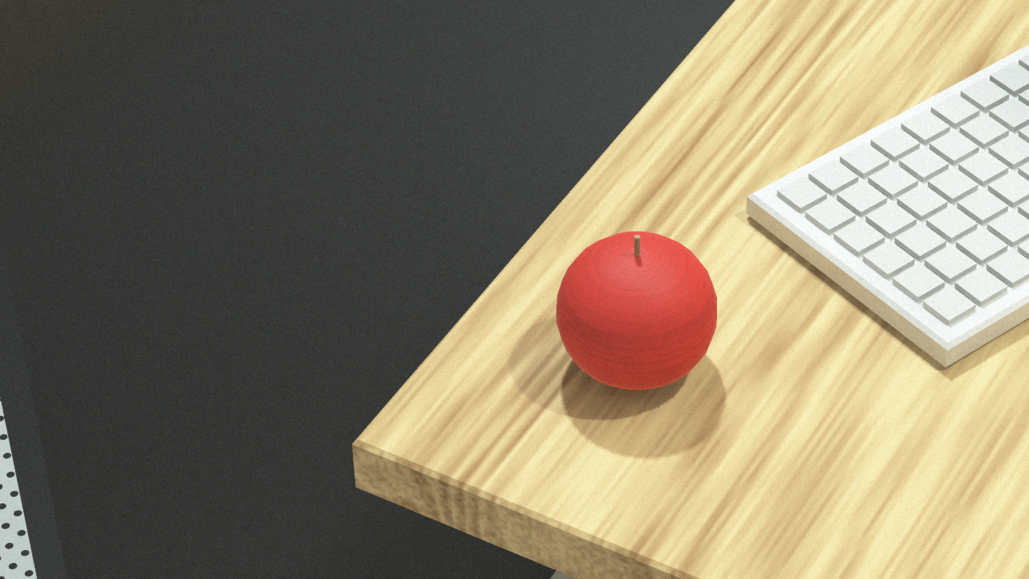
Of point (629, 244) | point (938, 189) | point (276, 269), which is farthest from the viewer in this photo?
point (276, 269)

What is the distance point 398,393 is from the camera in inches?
48.28

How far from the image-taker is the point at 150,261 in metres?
1.348

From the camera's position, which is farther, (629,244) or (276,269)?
(276,269)

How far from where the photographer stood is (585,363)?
1.200 meters

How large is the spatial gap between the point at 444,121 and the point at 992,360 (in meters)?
0.440

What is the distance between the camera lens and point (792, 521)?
45.89 inches

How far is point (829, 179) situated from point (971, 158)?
67 mm

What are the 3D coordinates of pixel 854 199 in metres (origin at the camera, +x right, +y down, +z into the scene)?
(0.152, -0.040, 1.287)

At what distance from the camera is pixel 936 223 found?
1.273 meters

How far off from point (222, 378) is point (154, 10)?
9.43 inches

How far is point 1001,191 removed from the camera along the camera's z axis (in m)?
1.288

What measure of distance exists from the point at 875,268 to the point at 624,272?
13.2 centimetres

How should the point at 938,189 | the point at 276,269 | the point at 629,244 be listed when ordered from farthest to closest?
the point at 276,269 > the point at 938,189 > the point at 629,244

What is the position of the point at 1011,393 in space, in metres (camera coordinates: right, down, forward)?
(0.211, 0.044, 1.217)

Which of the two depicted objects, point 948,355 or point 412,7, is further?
point 412,7

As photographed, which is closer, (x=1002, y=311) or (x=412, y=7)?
(x=1002, y=311)

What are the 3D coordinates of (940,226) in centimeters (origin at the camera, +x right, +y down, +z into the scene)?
(18.9, -2.8, 127.2)

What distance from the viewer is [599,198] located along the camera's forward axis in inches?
51.90

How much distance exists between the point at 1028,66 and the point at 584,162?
1.516ft

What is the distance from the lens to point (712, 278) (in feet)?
4.185

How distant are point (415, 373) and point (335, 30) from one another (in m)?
0.262

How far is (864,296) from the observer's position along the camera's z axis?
1254 millimetres
